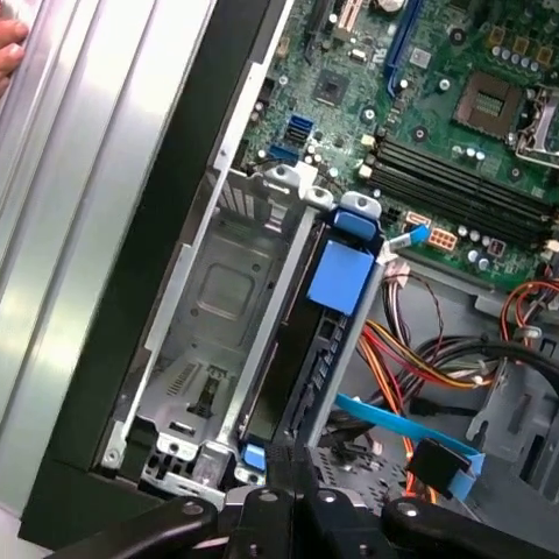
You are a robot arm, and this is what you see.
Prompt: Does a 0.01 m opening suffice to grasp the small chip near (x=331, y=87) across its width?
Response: No

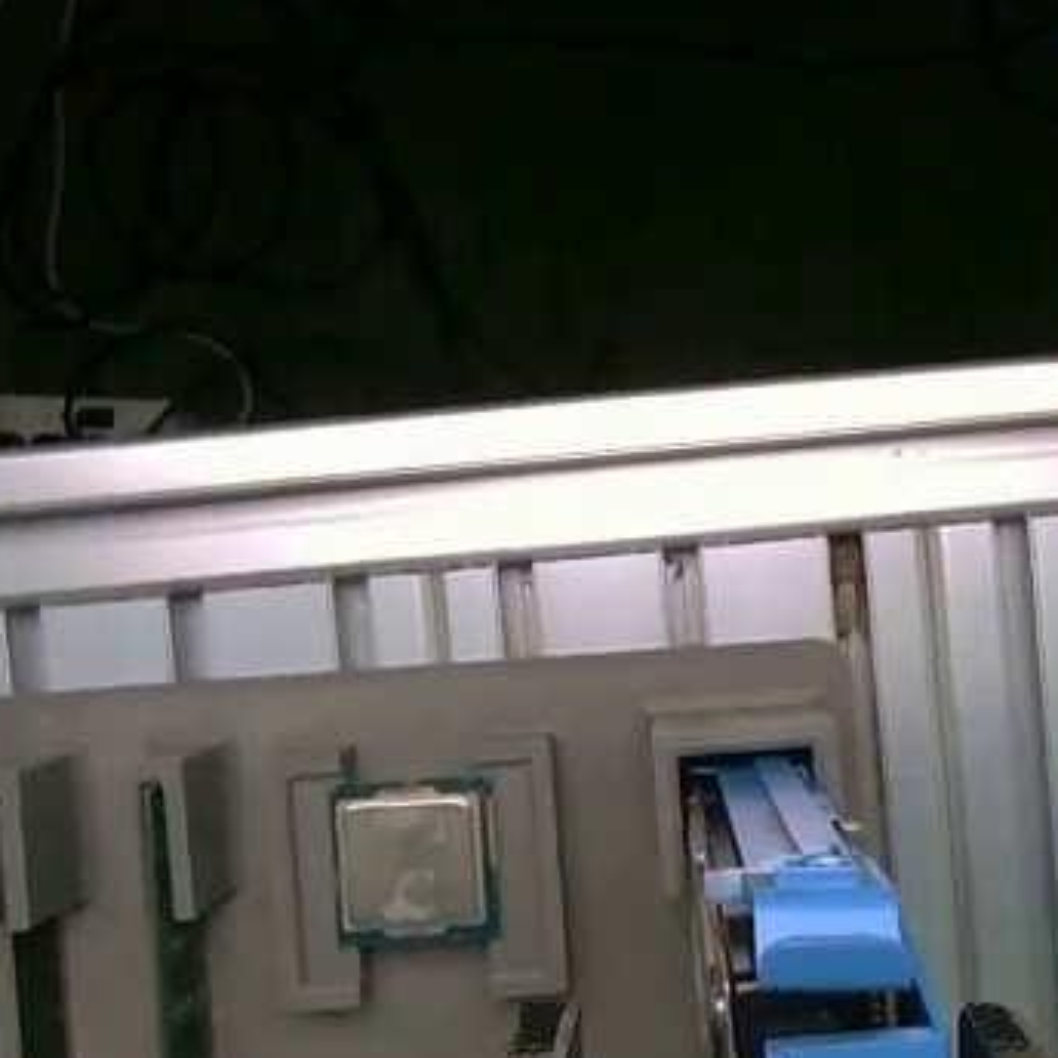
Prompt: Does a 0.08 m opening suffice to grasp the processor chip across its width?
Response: Yes

